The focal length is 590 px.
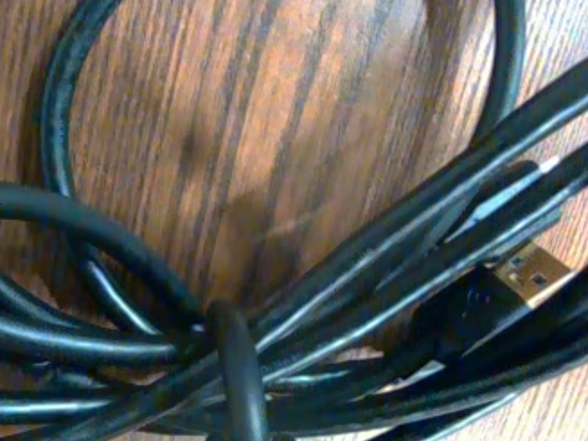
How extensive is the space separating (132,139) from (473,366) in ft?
0.25

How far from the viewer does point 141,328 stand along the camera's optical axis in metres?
0.11

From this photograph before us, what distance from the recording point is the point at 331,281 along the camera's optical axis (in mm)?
99

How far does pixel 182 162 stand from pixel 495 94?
0.215 feet

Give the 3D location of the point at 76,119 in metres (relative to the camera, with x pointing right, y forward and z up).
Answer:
(-0.042, 0.112, 0.019)

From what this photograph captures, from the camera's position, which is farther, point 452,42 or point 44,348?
point 452,42

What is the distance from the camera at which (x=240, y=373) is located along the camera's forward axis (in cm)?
8.7

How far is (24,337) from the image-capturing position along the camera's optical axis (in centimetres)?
9.1

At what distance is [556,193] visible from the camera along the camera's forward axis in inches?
3.66

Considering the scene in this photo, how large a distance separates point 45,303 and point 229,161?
4.5 cm

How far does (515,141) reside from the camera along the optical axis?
9.1 centimetres

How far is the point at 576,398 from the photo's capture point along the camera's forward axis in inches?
5.84

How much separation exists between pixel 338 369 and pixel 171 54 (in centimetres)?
6.9

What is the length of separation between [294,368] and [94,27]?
0.07 meters

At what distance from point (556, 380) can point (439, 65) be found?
3.25 inches

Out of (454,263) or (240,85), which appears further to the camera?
(240,85)

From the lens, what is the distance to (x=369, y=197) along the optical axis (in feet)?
0.42

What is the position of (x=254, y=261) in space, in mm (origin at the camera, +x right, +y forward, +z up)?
(-9, 124, -9)

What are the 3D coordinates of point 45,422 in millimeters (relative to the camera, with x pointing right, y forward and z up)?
(-44, 99, -36)

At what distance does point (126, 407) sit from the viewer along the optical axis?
9.9cm
